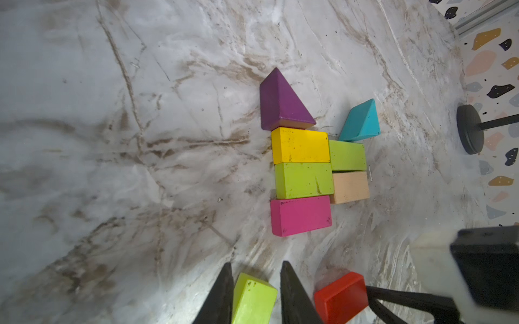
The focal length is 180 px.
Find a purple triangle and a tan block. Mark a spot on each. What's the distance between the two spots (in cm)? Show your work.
Purple triangle: at (280, 103), depth ~ 14.5 cm
Tan block: at (350, 186), depth ~ 19.6 cm
Difference across the image ~ 10.6 cm
Depth difference = 19.6 - 14.5 = 5.1 cm
Straight-line distance = sqrt(difference across the image**2 + depth difference**2) = sqrt(10.6**2 + 5.1**2) = 11.8 cm
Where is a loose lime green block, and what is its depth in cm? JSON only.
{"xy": [253, 301], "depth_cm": 13.1}
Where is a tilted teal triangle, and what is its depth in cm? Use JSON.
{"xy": [361, 122], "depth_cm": 20.2}
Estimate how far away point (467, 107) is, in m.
0.434
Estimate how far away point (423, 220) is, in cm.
29.5
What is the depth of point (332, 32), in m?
0.238
